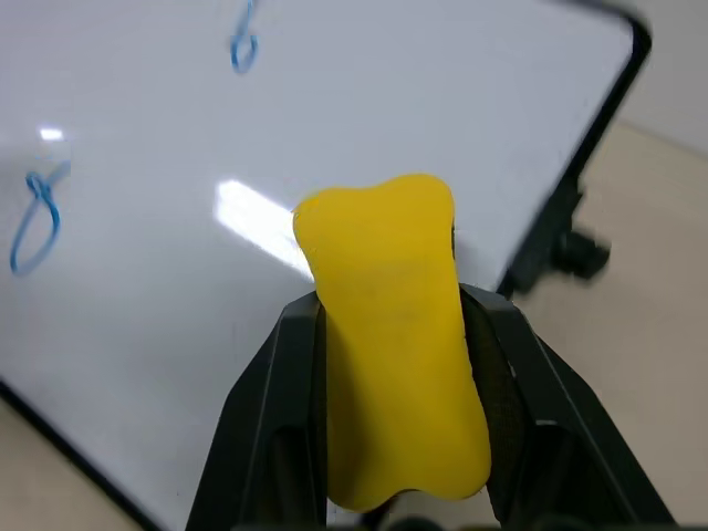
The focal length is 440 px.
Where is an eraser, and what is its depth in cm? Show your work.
Location: (392, 332)
Opposite edges: (371, 187), (412, 489)
Size in the image = √((412 − 371)² + (489 − 187)²) = 305 px
Physical size ≈ 6.3 cm
Distance from the camera = focal length × physical size / size in the image = 440 × 6.3 / 305 = 9.1 cm
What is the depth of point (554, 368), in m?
0.068
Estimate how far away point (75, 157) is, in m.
0.148
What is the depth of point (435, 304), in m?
0.087
